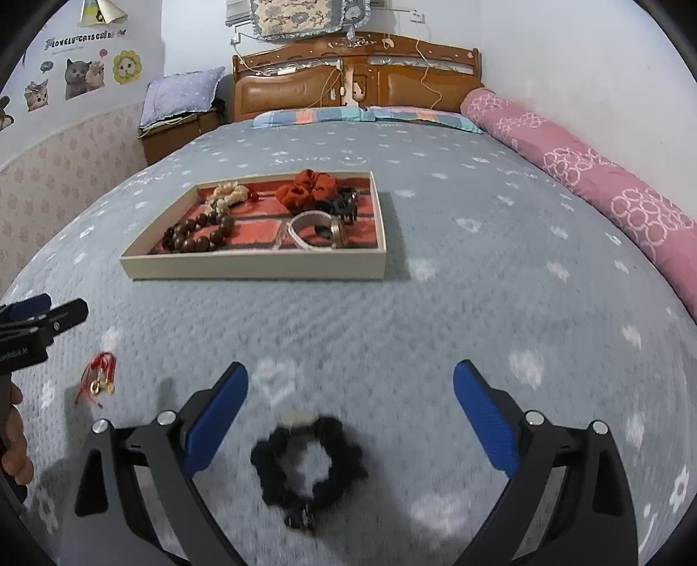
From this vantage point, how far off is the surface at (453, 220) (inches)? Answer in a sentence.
It's about 14.1 inches away.
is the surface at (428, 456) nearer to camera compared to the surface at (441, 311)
Yep
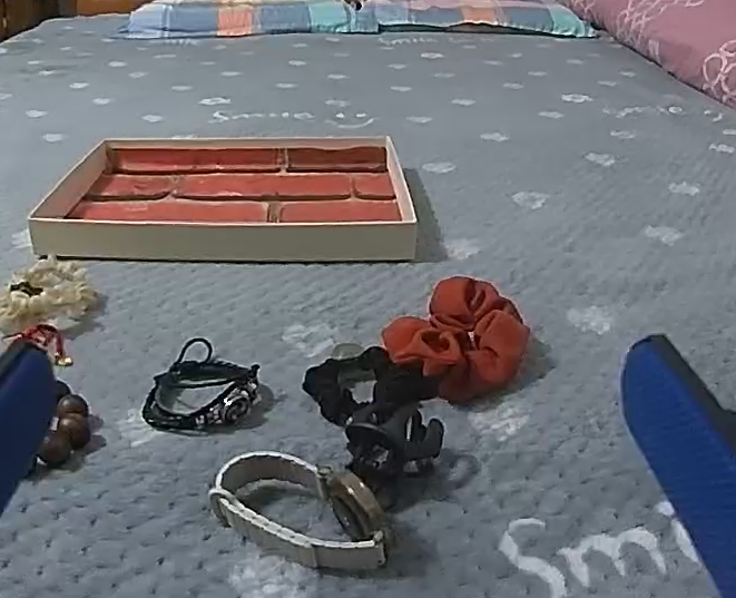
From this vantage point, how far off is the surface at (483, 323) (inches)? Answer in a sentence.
It's about 16.7 inches away.
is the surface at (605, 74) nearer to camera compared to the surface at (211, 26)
Yep
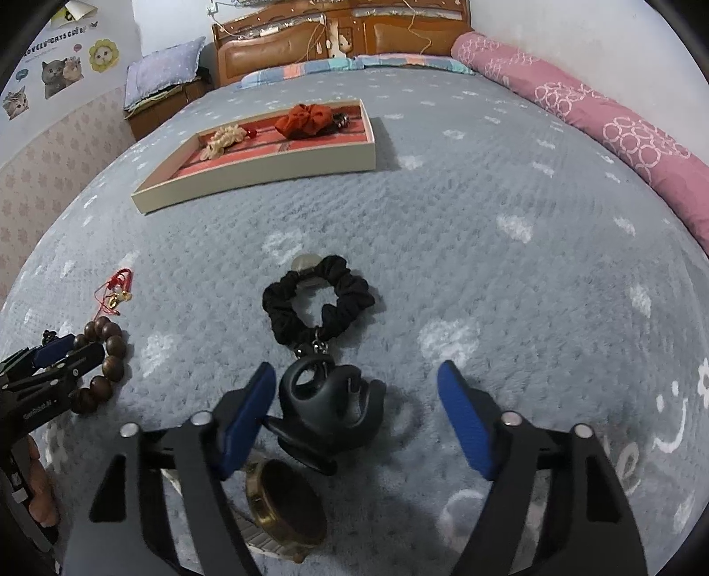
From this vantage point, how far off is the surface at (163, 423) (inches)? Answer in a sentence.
It's about 4.7 inches away.
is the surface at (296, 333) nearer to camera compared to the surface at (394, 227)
Yep
